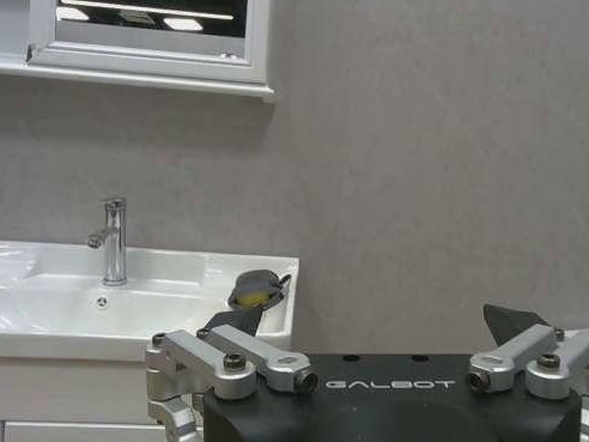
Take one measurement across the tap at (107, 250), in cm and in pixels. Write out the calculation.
Physical span ≈ 19.2 cm
Edge pixels: (107, 199), (107, 285)
Span in the image = 285 - 199 = 86 px
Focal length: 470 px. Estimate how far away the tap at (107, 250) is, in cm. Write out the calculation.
Distance = focal length × physical span / span in the image = 470 × 19.2 / 86 = 104.9 cm
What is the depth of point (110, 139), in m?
1.078
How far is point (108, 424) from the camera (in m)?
0.660
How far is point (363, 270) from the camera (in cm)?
116.0
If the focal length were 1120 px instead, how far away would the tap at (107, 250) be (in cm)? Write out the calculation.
Distance = focal length × physical span / span in the image = 1120 × 19.2 / 86 = 250.0 cm
